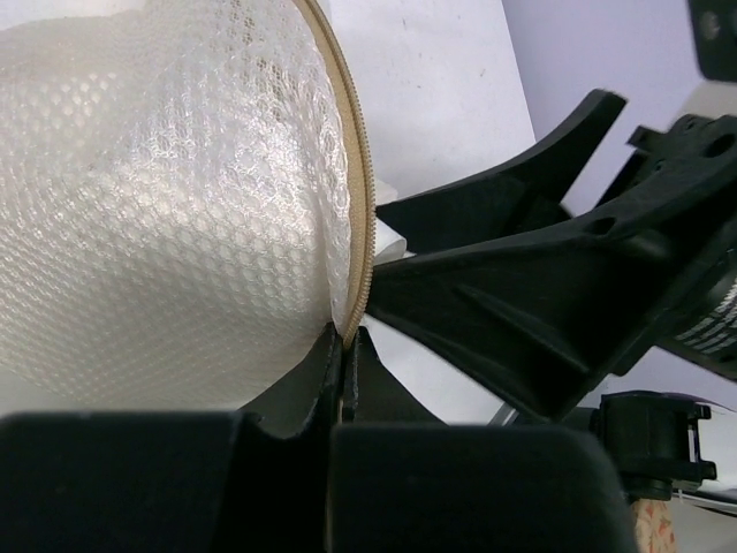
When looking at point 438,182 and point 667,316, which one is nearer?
point 667,316

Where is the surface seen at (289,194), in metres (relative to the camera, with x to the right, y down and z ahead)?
(-0.024, -0.026, 0.138)

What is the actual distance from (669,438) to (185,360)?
1.309ft

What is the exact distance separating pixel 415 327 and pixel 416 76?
32.2cm

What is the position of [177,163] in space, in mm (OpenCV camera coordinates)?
(-59, -37, 141)

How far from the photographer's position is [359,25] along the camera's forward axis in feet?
1.150

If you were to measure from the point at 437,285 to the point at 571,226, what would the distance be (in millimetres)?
44

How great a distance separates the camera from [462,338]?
15.2cm

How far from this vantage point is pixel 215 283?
0.146 metres

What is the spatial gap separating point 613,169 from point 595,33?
0.177m

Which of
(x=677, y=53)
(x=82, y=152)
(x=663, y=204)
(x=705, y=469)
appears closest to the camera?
(x=663, y=204)

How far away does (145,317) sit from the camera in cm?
15.6

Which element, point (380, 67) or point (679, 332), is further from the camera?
point (380, 67)

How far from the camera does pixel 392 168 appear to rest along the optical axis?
1.173 ft

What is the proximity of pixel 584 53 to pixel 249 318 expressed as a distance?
0.635 meters

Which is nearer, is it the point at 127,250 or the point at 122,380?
the point at 127,250

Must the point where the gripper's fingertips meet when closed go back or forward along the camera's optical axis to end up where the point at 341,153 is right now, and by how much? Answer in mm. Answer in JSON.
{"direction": "back", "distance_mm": 22}

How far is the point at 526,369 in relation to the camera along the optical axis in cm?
15.2

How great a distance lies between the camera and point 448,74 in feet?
1.478

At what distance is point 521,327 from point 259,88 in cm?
11.0

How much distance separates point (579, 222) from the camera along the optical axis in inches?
5.24

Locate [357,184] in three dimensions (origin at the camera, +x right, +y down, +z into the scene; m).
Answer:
(-0.003, -0.027, 0.129)

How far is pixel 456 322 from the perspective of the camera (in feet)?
0.492

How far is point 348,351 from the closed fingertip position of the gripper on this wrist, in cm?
3.1

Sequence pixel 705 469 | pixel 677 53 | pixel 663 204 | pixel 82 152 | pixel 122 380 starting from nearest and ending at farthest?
pixel 663 204 < pixel 82 152 < pixel 122 380 < pixel 705 469 < pixel 677 53

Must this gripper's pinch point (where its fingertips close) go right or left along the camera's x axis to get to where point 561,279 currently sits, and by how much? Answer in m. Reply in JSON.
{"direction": "right", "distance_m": 0.066}

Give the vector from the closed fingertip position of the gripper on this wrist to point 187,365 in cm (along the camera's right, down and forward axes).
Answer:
(-6.0, 1.4, 1.5)
